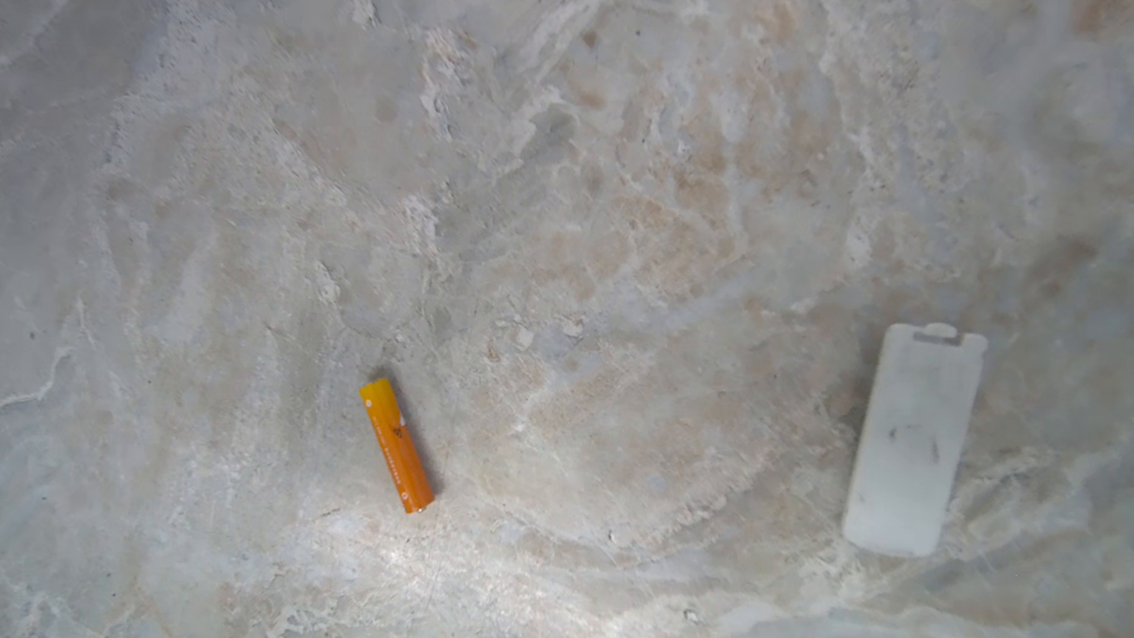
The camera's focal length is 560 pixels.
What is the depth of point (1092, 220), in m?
0.148
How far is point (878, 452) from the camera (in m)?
0.155
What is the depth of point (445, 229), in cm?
18.7
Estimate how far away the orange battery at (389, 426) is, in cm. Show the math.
Actual size ≈ 4.2 cm
Edges: (373, 382), (421, 509)
Apparent size = √((421 − 373)² + (509 − 382)²) = 136 px
Depth = focal length × actual size / apparent size = 560 × 4.2 / 136 = 17.3 cm
